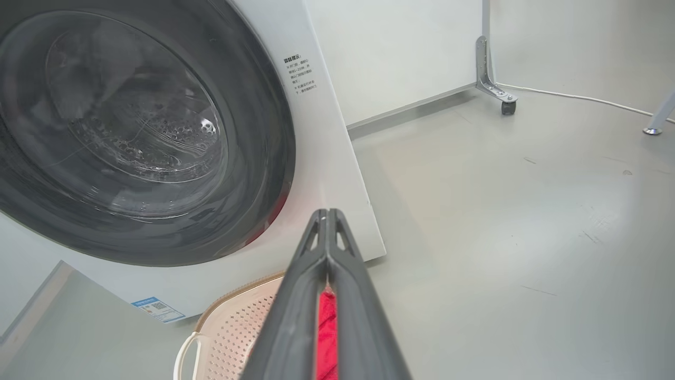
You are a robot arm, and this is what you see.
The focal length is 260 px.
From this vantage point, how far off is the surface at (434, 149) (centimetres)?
92.4 centimetres.
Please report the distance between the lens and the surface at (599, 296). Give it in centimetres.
42.6 centimetres.
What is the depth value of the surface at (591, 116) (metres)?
0.763 metres.
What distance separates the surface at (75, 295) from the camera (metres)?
1.008 metres.
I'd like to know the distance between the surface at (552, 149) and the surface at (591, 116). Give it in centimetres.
20.7 centimetres.
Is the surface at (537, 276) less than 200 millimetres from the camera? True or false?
False.
